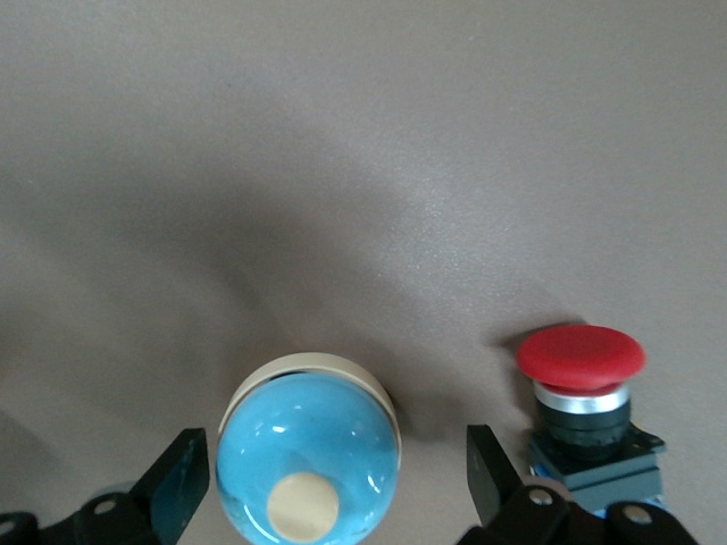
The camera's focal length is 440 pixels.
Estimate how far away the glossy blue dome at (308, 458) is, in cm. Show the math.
True size ~ 5.5 cm
Endpoints: (217, 458), (398, 458)
Size in the image = 398 - 217 = 181 px
Distance = focal length * true size / size in the image = 440 * 5.5 / 181 = 13.4 cm
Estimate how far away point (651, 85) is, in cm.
15.1
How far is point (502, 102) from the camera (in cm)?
14.9
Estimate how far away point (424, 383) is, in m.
0.160
